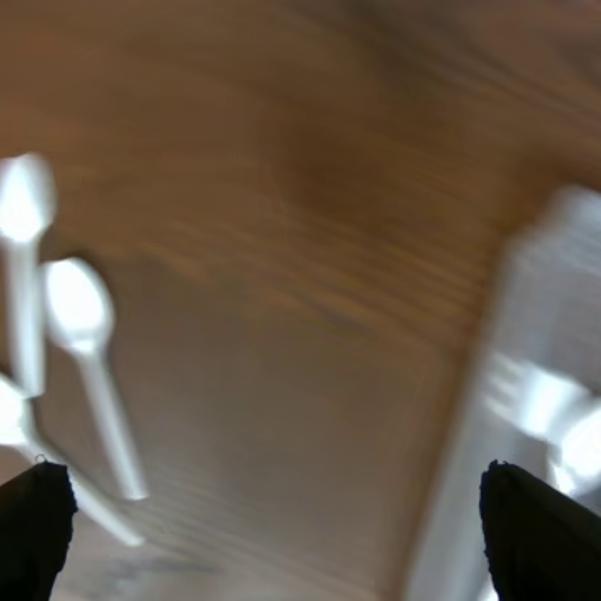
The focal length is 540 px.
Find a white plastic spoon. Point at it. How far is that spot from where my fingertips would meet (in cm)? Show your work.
Where the fingertips would meet: pixel (265, 493), depth ≈ 9.5 cm
White plastic spoon: pixel (20, 191), depth ≈ 37.6 cm
Ahead = object depth - fingertip depth = 37.6 - 9.5 = 28.1 cm
Right of the fingertips ≈ -17.3 cm
Down from the fingertips ≈ -11.1 cm
Straight-line distance = √(ahead² + right² + down²) = √(28.1² + (-17.3)² + (-11.1)²) = 34.8 cm
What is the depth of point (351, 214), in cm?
38.6
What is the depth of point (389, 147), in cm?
39.1
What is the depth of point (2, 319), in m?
0.370
